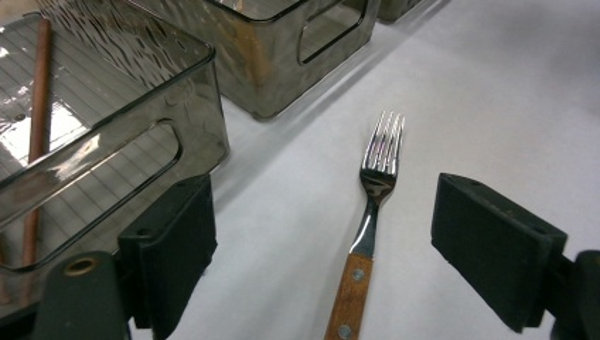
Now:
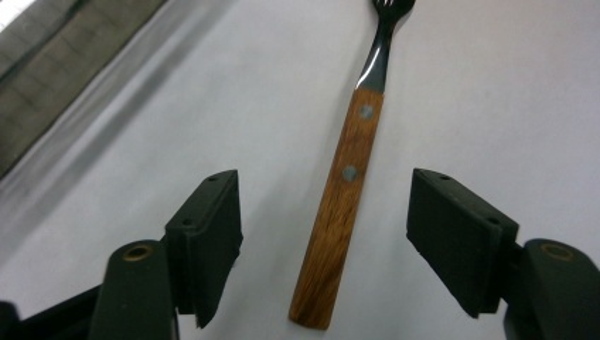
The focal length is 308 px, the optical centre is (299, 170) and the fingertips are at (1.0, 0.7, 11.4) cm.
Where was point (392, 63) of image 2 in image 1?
[379, 231]
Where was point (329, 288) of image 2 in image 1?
out of view
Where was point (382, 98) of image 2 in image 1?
[372, 262]
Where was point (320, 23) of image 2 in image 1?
[321, 197]
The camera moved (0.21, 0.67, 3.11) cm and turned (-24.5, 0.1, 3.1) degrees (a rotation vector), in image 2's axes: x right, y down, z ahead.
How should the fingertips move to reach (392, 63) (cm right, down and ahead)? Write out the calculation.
In image 1: (379, 231)
Lens distortion: small
Corrected for the turn = (379, 231) rotated by (24.5, -0.1, -3.1) degrees = (379, 93)
Parallax in y = 93 - 63 = 30 px
Pixels from centre = 93 - 170 = -77 px
Depth = (focal length * move down - pixels from centre * move ahead) / parallax = (308 * 0.67 - (-77) * 3.11) / 30 = (206.36 - (-239.47)) / 30 = 445.83 / 30 = 14.9 cm
Right of the camera = (x - centre x) * depth / focal length = (392 - 299) * 14.9 / 308 = 4.5 cm
Down from the camera = (y - centre y) * depth / focal length = (63 - 170) * 14.9 / 308 = -5.2 cm
Offset = (right, down, depth) - fingertips = (4.5, -5.2, 14.9) - (1.0, 0.7, 11.4) = (3.5, -5.9, 3.5) cm
Between the fingers? no
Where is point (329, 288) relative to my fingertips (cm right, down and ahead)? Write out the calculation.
In image 1: out of view, so can't triangulate
Depth ~ 12.0 cm
Right of the camera = (x - centre x) * depth / focal length = (329 - 299) * 12.0 / 308 = 1.2 cm
Down from the camera = (y - centre y) * depth / focal length = (288 - 170) * 12.0 / 308 = 4.6 cm
Offset = (right, down, depth) - fingertips = (1.2, 4.6, 12.0) - (1.0, 0.7, 11.4) = (0.2, 3.9, 0.6) cm
Between the fingers? no
